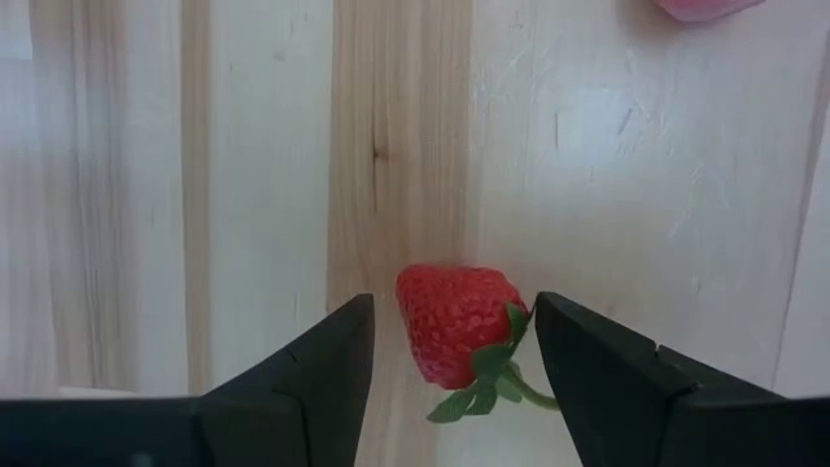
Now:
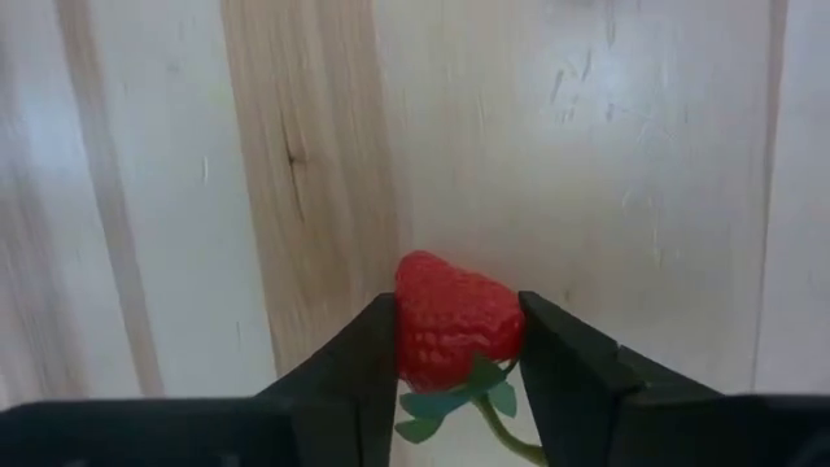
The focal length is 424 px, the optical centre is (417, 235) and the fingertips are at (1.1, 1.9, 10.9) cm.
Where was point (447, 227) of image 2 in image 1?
[511, 234]
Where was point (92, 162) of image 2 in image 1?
[185, 130]
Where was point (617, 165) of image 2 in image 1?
[670, 198]
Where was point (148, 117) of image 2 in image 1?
[247, 97]
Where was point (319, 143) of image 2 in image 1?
[404, 143]
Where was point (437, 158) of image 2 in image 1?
[510, 171]
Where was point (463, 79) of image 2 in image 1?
[544, 104]
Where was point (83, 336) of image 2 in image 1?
[141, 296]
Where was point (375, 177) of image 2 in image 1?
[451, 181]
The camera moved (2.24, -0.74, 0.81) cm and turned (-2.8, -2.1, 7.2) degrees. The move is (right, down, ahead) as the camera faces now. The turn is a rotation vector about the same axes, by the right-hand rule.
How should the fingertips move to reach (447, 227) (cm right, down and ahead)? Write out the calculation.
Same point in image 1: (511, 234)
Lens distortion: small
Without the rotation = (511, 234) rotated by (2.8, 2.1, -7.2) degrees = (525, 200)
Parallax in x = 525 − 447 = 78 px
Pixels from centre = 525 − 417 = 108 px
Depth = (focal length × move right − pixels from centre × move ahead) / parallax = (424 × 2.24 − 108 × 0.81) / 78 = (949.76 − 87.48) / 78 = 862.28 / 78 = 11.1 cm
Right of the camera = (x − centre x) × depth / focal length = (447 − 417) × 11.1 / 424 = 0.8 cm
Down from the camera = (y − centre y) × depth / focal length = (227 − 235) × 11.1 / 424 = -0.2 cm
Offset = (right, down, depth) − fingertips = (0.8, -0.2, 11.1) − (1.1, 1.9, 10.9) = (-0.3, -2.1, 0.2) cm
Would closing now pinch that exact spot? no
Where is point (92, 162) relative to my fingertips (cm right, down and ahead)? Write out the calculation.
Same point in image 1: (185, 130)
Lens distortion: small
Without the rotation = (185, 130) rotated by (2.8, 2.1, -7.2) degrees = (190, 139)
Parallax in x = 190 − 92 = 98 px
Pixels from centre = 190 − 417 = -227 px
Depth = (focal length × move right − pixels from centre × move ahead) / parallax = (424 × 2.24 − (-227) × 0.81) / 98 = (949.76 − (-183.87)) / 98 = 1133.63 / 98 = 11.6 cm
Right of the camera = (x − centre x) × depth / focal length = (92 − 417) × 11.6 / 424 = -8.9 cm
Down from the camera = (y − centre y) × depth / focal length = (162 − 235) × 11.6 / 424 = -2.0 cm
Offset = (right, down, depth) − fingertips = (-8.9, -2.0, 11.6) − (1.1, 1.9, 10.9) = (-10.0, -3.9, 0.7) cm
Would closing now pinch that exact spot? no
